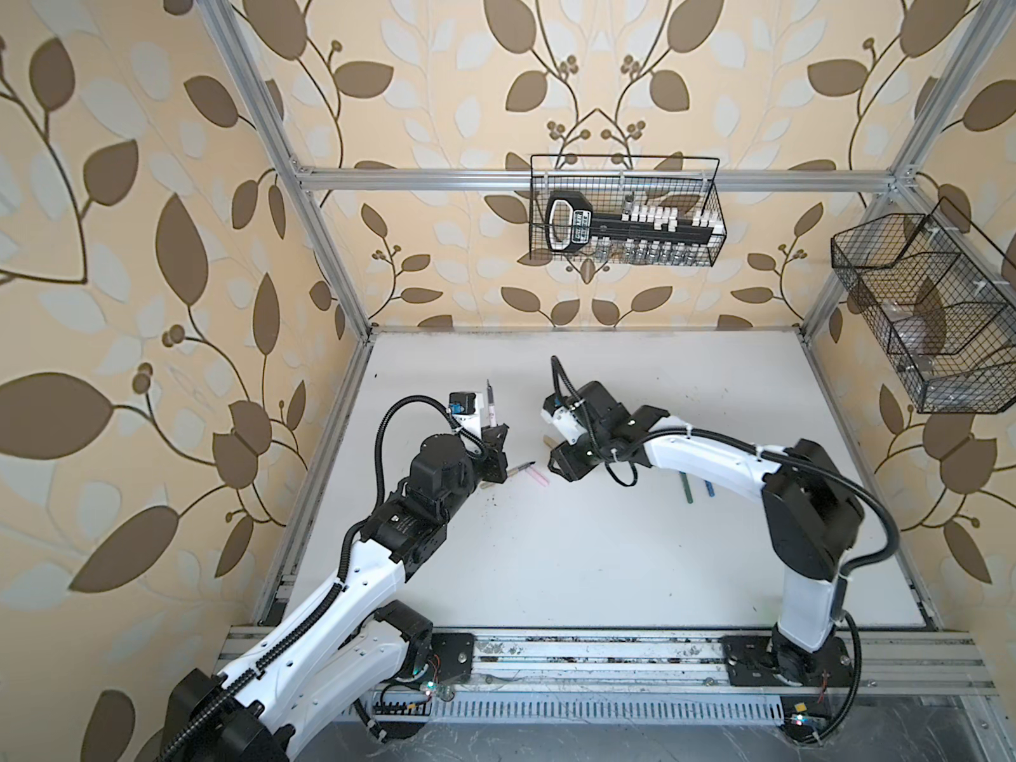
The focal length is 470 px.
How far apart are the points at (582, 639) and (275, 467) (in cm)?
65.3
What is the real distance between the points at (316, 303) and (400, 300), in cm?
20.4
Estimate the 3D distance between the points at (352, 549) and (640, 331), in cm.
88.8
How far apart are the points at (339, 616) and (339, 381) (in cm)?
81.2
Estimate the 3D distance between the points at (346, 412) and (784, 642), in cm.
96.5
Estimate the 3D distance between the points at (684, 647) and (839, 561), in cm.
35.4
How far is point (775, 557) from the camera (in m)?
0.532
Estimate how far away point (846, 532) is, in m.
0.503
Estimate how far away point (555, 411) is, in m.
0.806
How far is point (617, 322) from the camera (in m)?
1.247
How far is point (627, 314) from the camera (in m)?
1.230
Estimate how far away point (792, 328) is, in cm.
124.4
